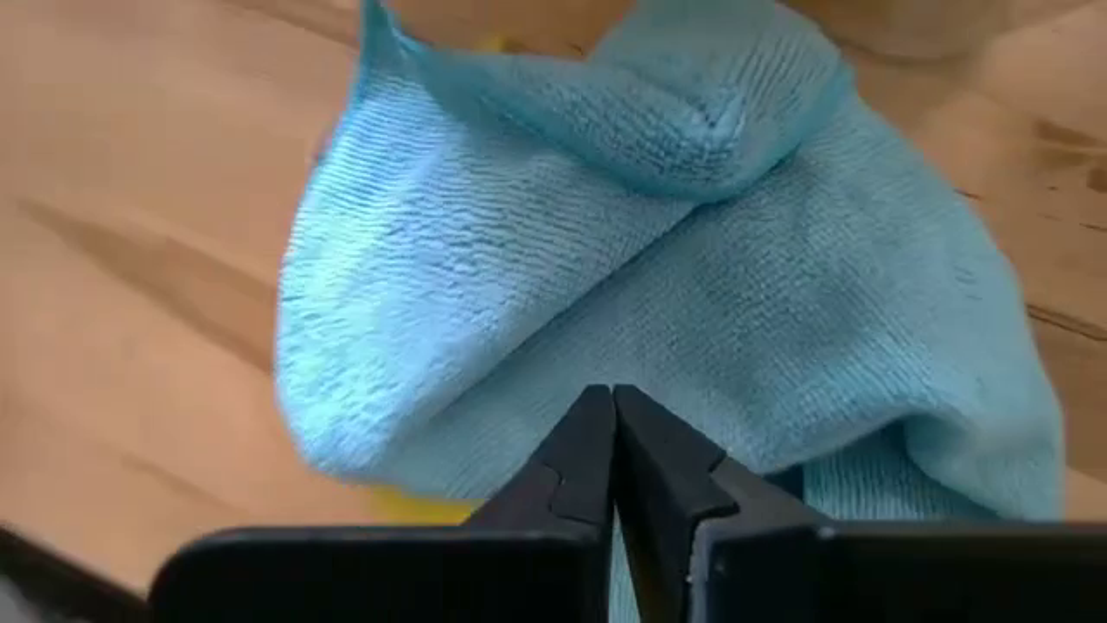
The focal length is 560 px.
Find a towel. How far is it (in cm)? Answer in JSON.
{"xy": [647, 217], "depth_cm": 12.0}
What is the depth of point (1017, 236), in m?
0.163
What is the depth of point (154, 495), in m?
0.211
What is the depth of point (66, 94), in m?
0.199
